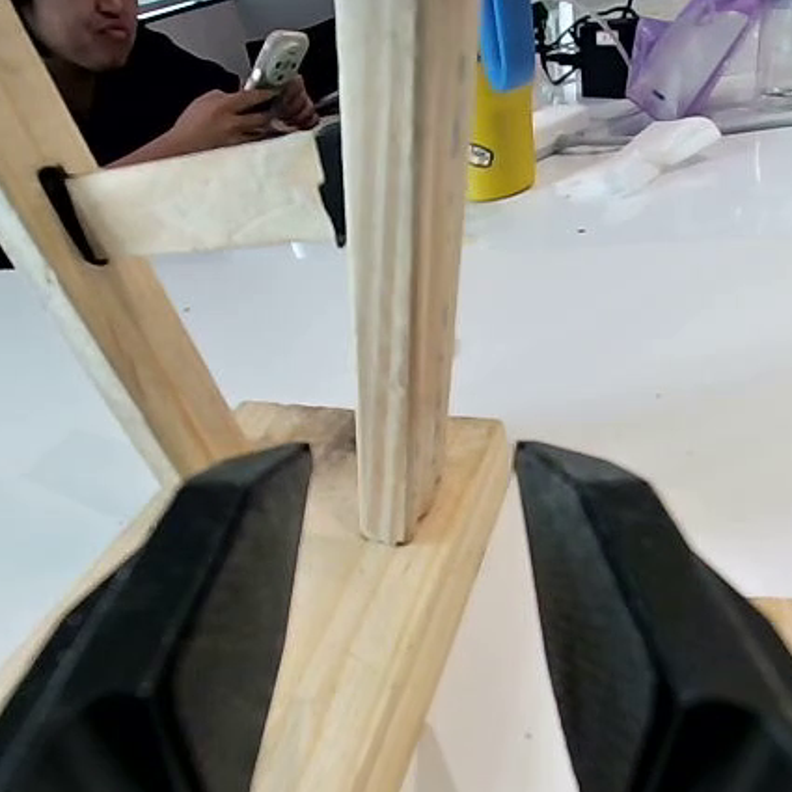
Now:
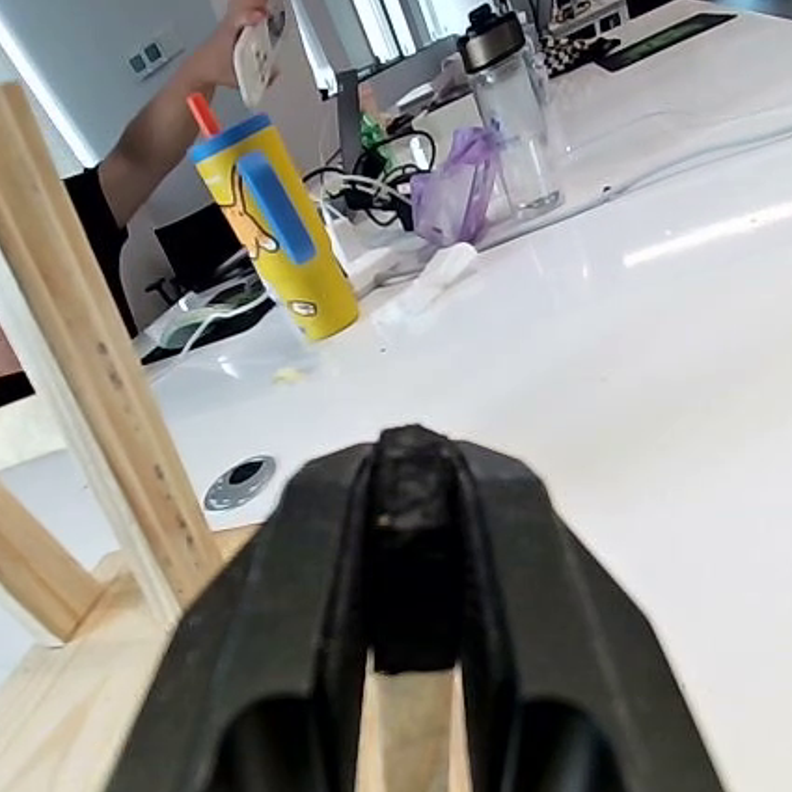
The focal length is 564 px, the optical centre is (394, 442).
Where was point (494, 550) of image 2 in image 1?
on the gripper
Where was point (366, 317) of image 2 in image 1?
[545, 186]
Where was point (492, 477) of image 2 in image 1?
on the gripper
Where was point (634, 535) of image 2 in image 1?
out of view
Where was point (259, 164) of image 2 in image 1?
out of view
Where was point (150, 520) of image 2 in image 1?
[414, 386]
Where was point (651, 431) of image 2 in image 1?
out of view
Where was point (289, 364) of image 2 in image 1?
hidden
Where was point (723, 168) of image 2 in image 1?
out of view
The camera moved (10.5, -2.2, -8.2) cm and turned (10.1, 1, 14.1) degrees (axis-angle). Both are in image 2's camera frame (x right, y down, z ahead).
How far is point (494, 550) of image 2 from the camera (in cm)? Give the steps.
Same point in image 1: it moves with the camera, so can't triangulate
Depth ≈ 6.7 cm
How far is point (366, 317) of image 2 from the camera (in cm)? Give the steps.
Same point in image 1: (545, 186)
Lens distortion: small
Without the rotation = (545, 186) rotated by (-10.1, -1, -14.1) degrees = (475, 273)
Disparity in x = 475 − 366 = 109 px
Pixels from centre = 475 − 394 = 81 px
Depth = (focal length × move right − pixels from centre × move ahead) / disparity = (564 × 10.5 − 81 × (-8.2)) / 109 = (5922 − (-664.2)) / 109 = 6586.2 / 109 = 60.4 cm
